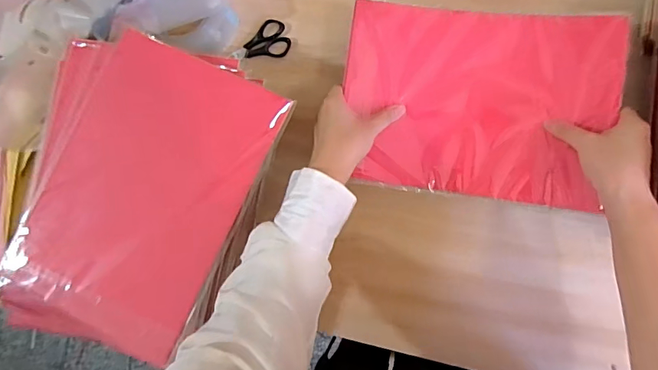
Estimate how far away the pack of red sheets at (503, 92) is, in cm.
47.8
